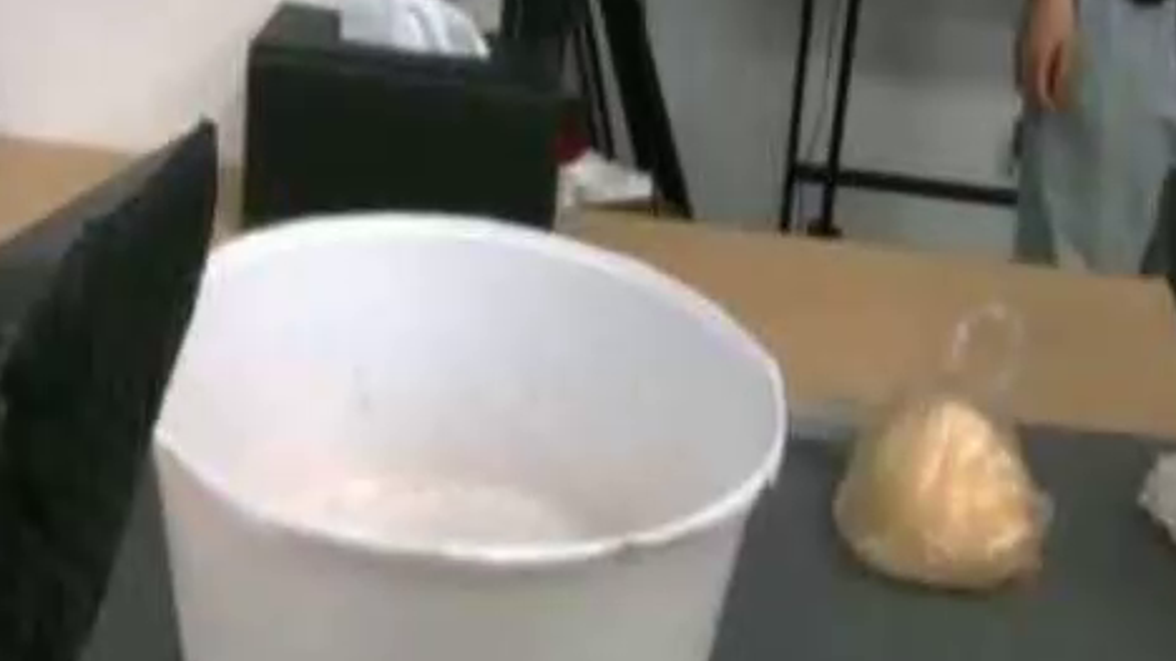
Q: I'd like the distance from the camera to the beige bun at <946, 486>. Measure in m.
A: 0.526 m
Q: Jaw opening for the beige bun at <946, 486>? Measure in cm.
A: 8.8 cm
